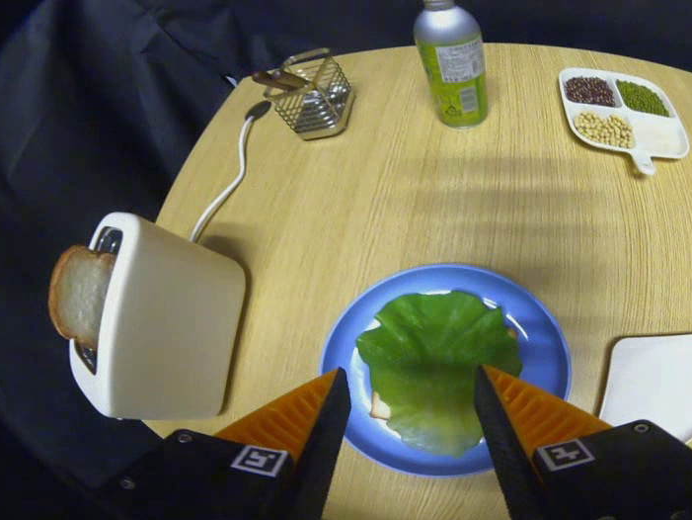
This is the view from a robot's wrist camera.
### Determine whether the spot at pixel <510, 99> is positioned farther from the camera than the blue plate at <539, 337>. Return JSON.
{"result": true}

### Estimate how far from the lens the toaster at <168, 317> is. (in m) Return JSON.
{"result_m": 0.266}

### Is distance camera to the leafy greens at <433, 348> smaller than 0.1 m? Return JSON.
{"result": false}

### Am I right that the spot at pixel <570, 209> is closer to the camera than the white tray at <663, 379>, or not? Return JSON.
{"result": false}

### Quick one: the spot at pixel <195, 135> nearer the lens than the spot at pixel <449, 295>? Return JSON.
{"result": false}

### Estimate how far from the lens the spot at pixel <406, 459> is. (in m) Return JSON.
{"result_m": 0.222}

